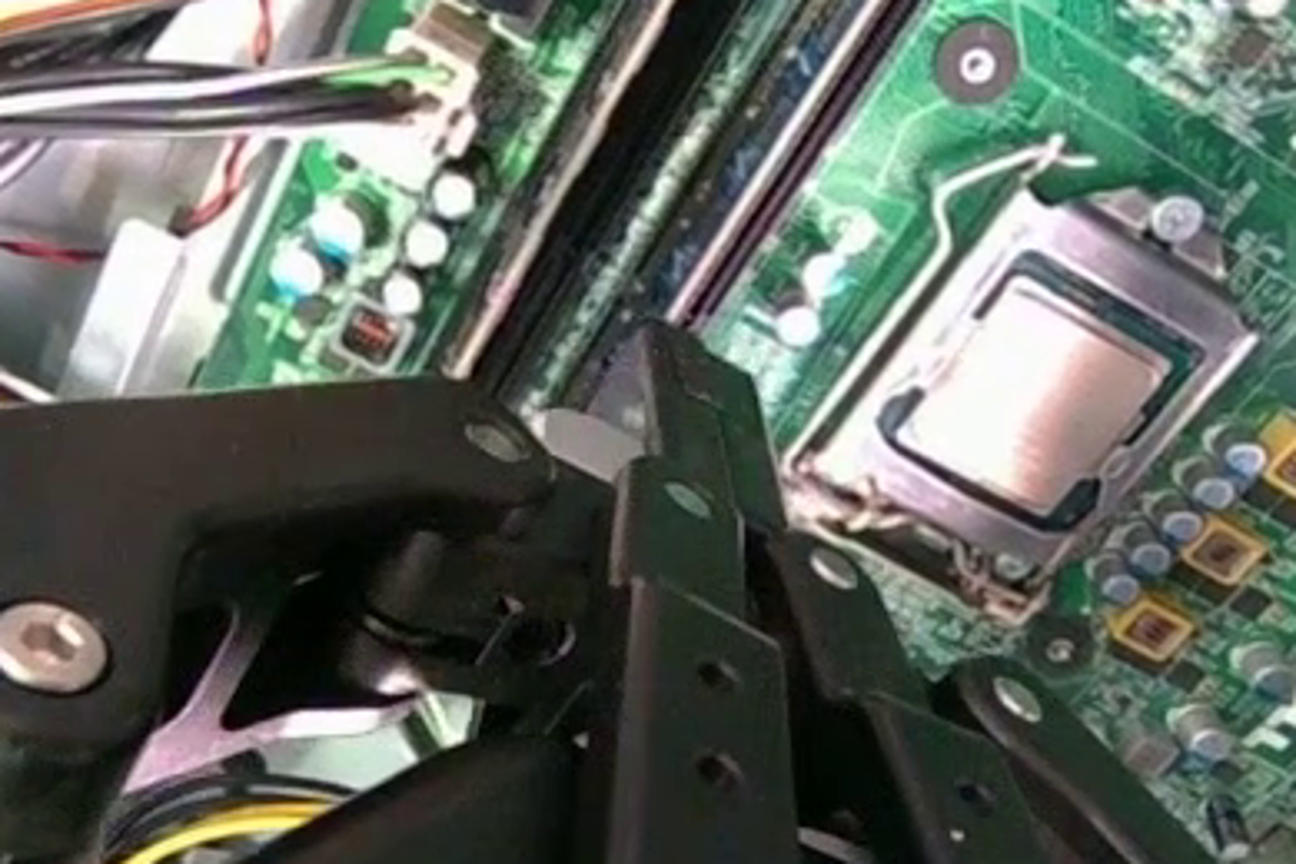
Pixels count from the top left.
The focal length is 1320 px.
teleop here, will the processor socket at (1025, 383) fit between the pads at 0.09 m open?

yep

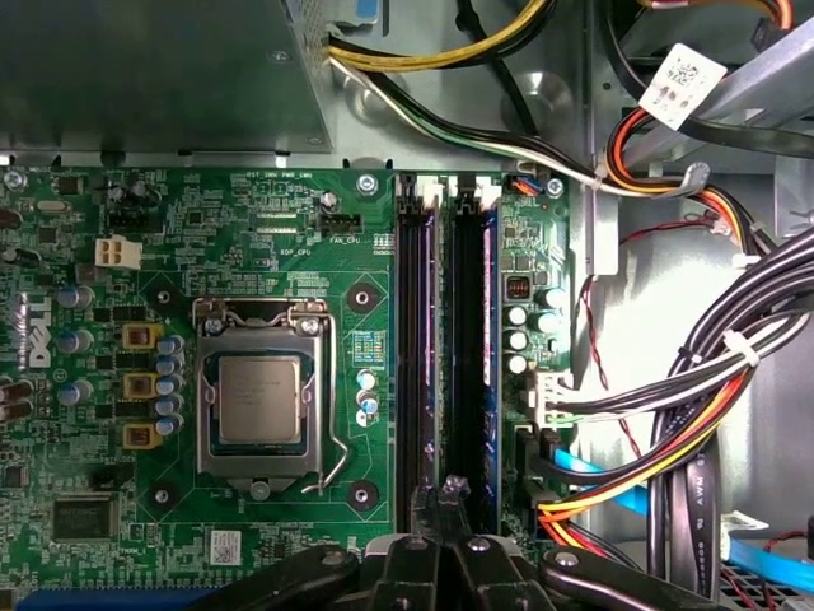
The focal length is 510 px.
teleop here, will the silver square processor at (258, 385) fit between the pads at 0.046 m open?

yep

